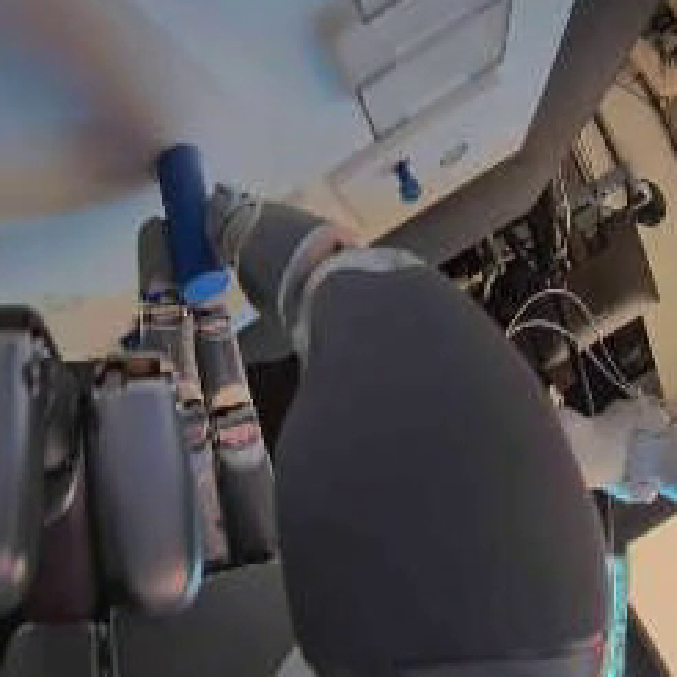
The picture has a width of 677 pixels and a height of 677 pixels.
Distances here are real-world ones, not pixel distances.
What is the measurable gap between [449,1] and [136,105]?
11.2 cm

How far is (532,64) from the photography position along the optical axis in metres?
0.19

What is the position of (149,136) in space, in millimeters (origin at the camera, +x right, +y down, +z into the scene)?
(-69, -61, 118)

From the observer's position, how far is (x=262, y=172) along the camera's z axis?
0.18 m

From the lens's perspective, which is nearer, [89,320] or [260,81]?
[260,81]

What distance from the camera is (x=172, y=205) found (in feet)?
0.38

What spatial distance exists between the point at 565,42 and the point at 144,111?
24.3 centimetres

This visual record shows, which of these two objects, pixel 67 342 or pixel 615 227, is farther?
pixel 615 227

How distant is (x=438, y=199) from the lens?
0.35 metres

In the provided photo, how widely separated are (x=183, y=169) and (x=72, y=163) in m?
0.04

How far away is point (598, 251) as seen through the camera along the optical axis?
1364mm

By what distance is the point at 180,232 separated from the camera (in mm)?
116

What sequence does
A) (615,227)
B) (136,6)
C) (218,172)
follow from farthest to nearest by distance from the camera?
1. (615,227)
2. (218,172)
3. (136,6)

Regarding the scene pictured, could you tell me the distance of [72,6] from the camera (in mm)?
63

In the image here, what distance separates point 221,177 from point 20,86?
9.9 cm

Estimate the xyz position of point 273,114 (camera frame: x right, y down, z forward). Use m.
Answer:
(-0.026, -0.076, 0.143)

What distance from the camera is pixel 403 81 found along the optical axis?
0.13m

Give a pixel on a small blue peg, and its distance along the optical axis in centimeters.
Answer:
(185, 216), 11.6 centimeters
